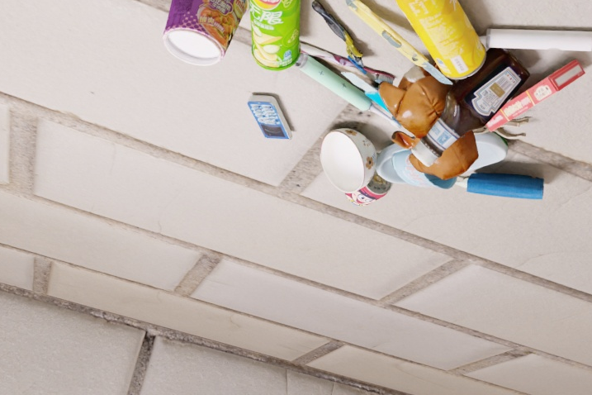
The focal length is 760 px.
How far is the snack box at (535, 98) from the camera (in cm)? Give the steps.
Edge pixels: (485, 127), (581, 65)
True span parallel to the image plane: about 16.5 cm
Span in the image = sqrt((581 - 485)^2 + (127 - 65)^2) = 114 px
Depth = focal length * true span / span in the image = 760 * 16.5 / 114 = 110.0 cm
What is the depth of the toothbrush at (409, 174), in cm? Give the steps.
Edge pixels: (378, 165), (464, 180)
True span parallel to the image plane: about 16.1 cm
Span in the image = sqrt((464 - 378)^2 + (180 - 165)^2) = 87 px
Depth = focal length * true span / span in the image = 760 * 16.1 / 87 = 140.6 cm
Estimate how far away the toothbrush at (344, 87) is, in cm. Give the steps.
Edge pixels: (298, 58), (405, 131)
True span parallel to the image plane: about 20.5 cm
Span in the image = sqrt((405 - 298)^2 + (131 - 58)^2) = 130 px
Depth = focal length * true span / span in the image = 760 * 20.5 / 130 = 119.8 cm
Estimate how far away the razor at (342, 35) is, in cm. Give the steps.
Edge pixels: (314, 0), (367, 73)
True span parallel to the image plane: about 13.0 cm
Span in the image = sqrt((367 - 314)^2 + (73 - 0)^2) = 90 px
Depth = focal length * true span / span in the image = 760 * 13.0 / 90 = 109.8 cm
